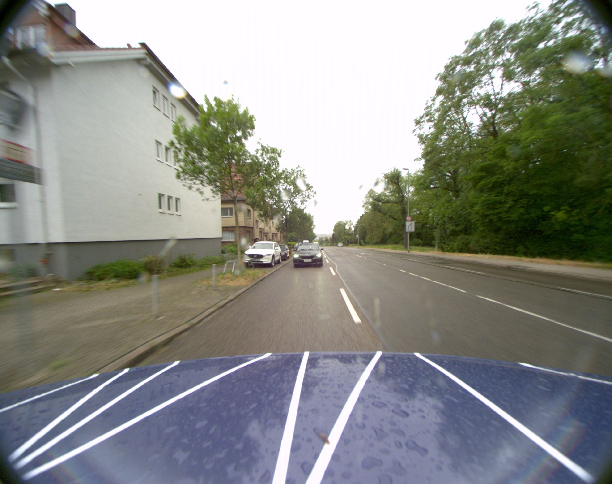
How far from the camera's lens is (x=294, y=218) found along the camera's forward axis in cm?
2464

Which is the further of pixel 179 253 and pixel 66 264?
pixel 179 253

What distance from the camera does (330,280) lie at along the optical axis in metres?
9.25

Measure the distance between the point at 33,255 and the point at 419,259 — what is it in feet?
72.8

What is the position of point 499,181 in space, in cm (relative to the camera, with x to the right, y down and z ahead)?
(1358, -445, 1518)

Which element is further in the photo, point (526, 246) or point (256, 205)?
point (256, 205)

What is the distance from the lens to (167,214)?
11.8m

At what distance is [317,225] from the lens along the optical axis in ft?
176

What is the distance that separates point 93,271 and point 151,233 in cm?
320

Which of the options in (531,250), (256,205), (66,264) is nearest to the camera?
(66,264)

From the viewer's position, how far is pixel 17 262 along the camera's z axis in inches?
275

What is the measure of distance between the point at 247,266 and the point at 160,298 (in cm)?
728

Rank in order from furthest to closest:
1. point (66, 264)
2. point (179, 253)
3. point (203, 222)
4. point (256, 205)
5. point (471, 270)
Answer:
point (256, 205), point (203, 222), point (179, 253), point (471, 270), point (66, 264)

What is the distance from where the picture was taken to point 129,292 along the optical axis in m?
7.12

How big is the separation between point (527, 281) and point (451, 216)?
51.4 feet

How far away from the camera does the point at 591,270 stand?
10.2 m

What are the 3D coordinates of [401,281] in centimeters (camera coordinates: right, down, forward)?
(377, 147, 860)

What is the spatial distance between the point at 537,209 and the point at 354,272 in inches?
623

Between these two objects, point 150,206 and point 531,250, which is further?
point 531,250

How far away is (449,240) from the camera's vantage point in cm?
2366

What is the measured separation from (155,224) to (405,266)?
1408 cm

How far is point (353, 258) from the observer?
2031 centimetres

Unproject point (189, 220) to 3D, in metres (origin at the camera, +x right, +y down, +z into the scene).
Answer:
(-7.56, -1.55, 13.87)
